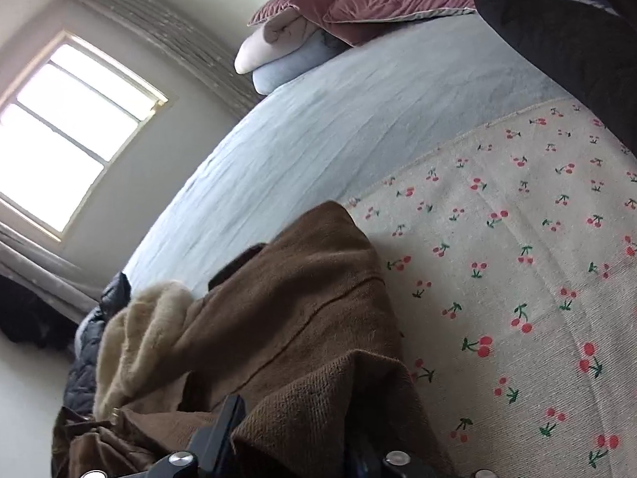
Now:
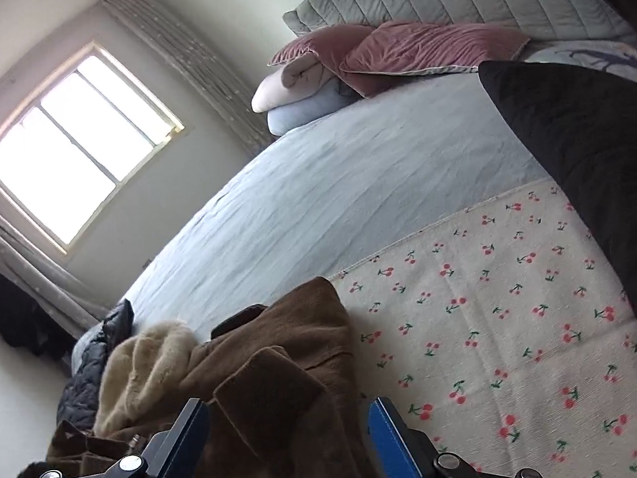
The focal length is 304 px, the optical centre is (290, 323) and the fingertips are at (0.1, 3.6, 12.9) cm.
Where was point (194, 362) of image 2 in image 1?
[189, 320]
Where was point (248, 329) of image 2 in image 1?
[248, 269]
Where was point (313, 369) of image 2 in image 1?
[336, 301]
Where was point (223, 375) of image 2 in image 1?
[222, 327]
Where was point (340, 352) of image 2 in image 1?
[369, 277]
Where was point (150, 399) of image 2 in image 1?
[144, 369]
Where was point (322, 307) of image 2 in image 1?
[337, 231]
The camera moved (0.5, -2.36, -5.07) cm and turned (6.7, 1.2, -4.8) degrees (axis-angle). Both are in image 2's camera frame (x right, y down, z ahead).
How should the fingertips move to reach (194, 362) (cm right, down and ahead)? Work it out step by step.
Match in image 1: (189, 320)
Lens distortion: too large to triangulate
Estimated depth: about 32.7 cm
Right of the camera: about -10.8 cm
Down from the camera: about 4.4 cm
From the fingertips = (right, down, depth) - fingertips = (-10.8, 4.4, 32.7) - (0.1, 3.6, 12.9) = (-10.9, 0.8, 19.8) cm
Would the fingertips close on that exact spot? no
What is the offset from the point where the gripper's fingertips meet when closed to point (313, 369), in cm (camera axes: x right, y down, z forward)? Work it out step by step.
Match in image 1: (336, 301)
Lens distortion: small
Without the rotation = (336, 301) rotated by (-6.7, -1.2, 4.8) degrees = (330, 340)
Disparity in y = 340 - 369 = -29 px
Pixels from centre = 340 - 323 = 17 px
Depth = (focal length * move down - pixels from centre * move ahead) / disparity = (304 * (-2.36) - 17 * (-5.07)) / (-29) = (-717.44 - (-86.19)) / (-29) = -631.25 / (-29) = 21.8 cm
Right of the camera = (x - centre x) * depth / focal length = (313 - 290) * 21.8 / 304 = 1.6 cm
Down from the camera = (y - centre y) * depth / focal length = (369 - 323) * 21.8 / 304 = 3.3 cm
From the fingertips = (right, down, depth) - fingertips = (1.6, 3.3, 21.8) - (0.1, 3.6, 12.9) = (1.5, -0.3, 8.9) cm
Would the fingertips close on that exact spot? no
